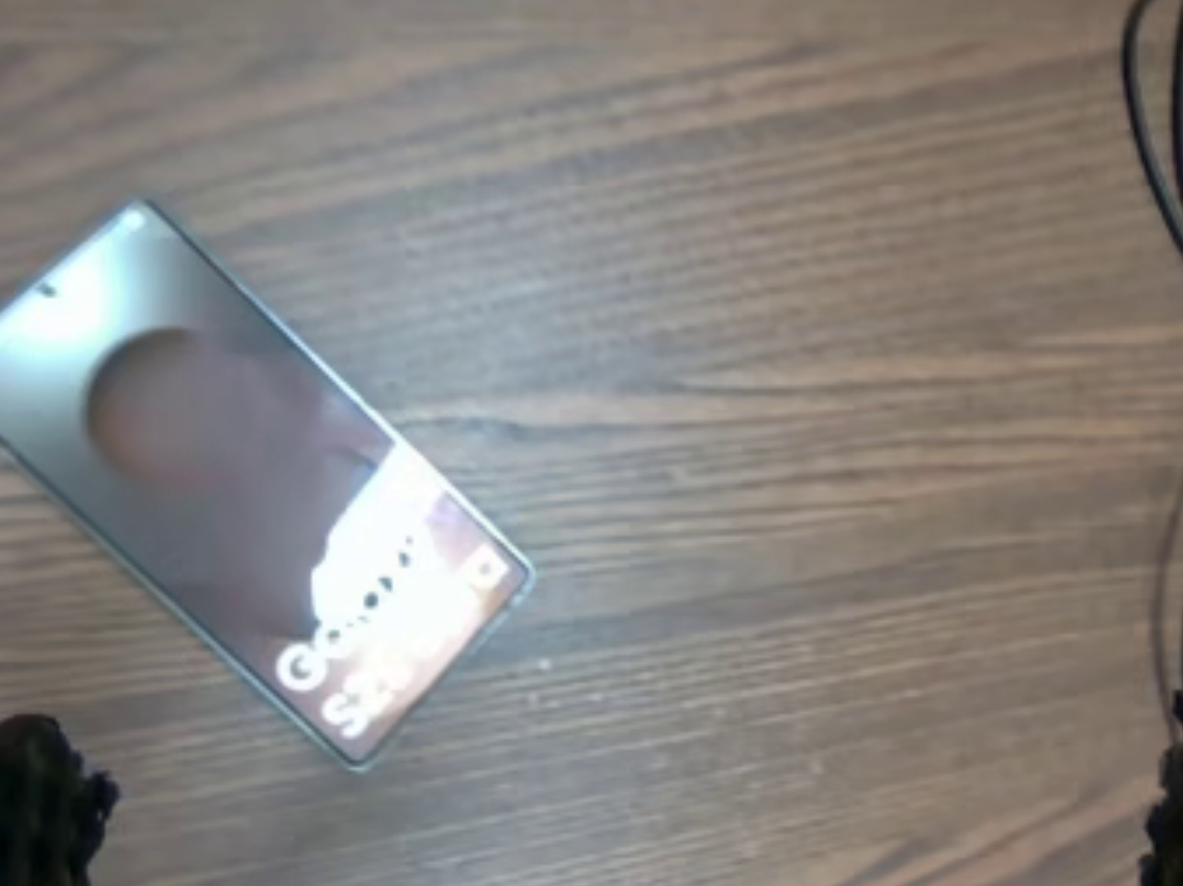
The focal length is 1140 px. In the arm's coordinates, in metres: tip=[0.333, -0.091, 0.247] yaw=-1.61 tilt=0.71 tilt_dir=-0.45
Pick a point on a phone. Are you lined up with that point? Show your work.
Phone: at (145, 386)
Spot straight below the gripper: (342, 637)
Offset right in the picture ≈ -0.059 m
Offset up in the picture ≈ 0.070 m
Picture right, in the arm's axes = (cos(yaw), sin(yaw)) = (cos(-1.61), sin(-1.61)) = (-0.039, -0.999)
Picture up, in the arm's axes = (-sin(yaw), cos(yaw)) = (0.999, -0.039)
Move = offset right · picture right + offset up · picture up = -0.059 · (-0.039, -0.999) + 0.070 · (0.999, -0.039) = (0.072, 0.056) m
Target = tip + move = (0.333, -0.091) + (0.072, 0.056) = (0.405, -0.035) m
Length of the move = √(0.072² + 0.056²) = 0.091 m
Lined up (within 0.02 m)? 0.091 ≥ 0.02, so no
